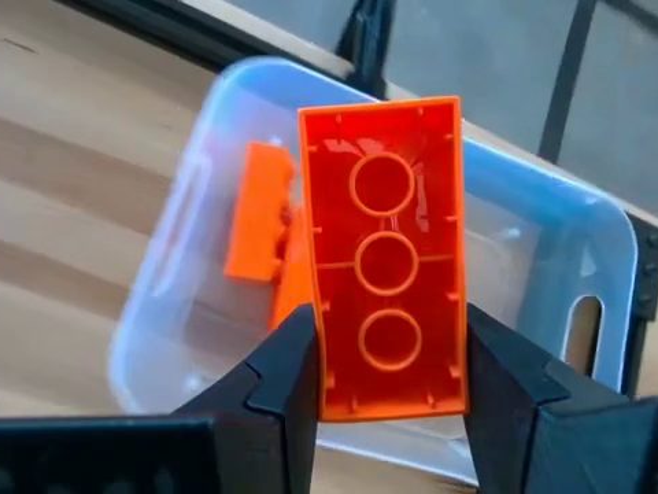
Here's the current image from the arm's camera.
### For pixel column 48, row 168 and pixel column 427, row 177, which is farther from the camera?
pixel column 48, row 168

### For pixel column 176, row 302 and pixel column 568, row 70, which is farther from the camera?
pixel column 568, row 70

### For pixel column 516, row 439 and pixel column 588, row 206, which is farther from the camera?
pixel column 588, row 206

### Pixel column 176, row 302 to pixel column 516, row 439, how far in inches?
7.5

### How much distance separates the camera from pixel column 213, row 276 in inches?
9.1

